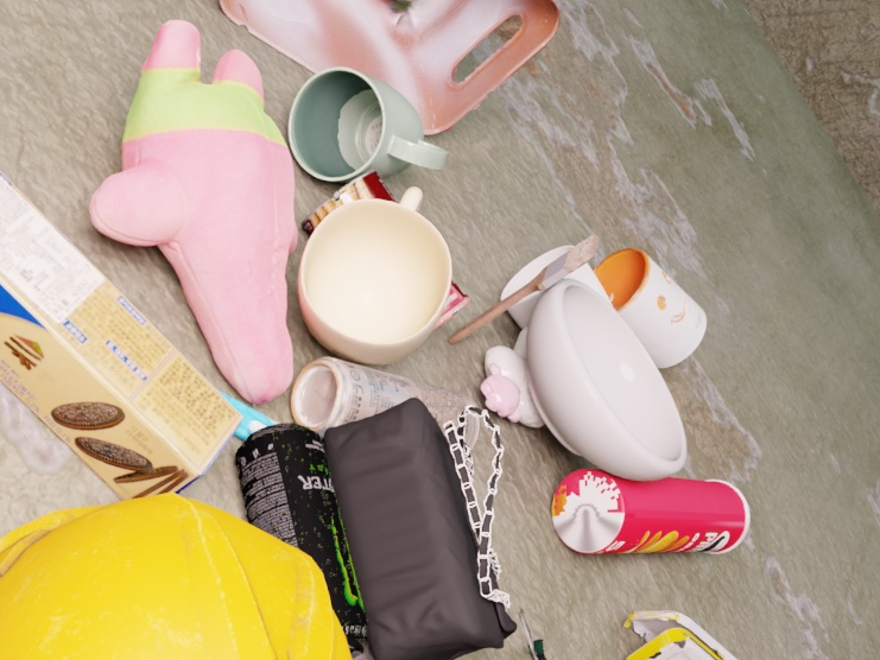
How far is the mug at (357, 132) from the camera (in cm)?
85.9
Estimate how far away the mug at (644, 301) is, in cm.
110.6
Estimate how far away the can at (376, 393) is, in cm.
73.9
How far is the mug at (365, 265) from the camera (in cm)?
72.5
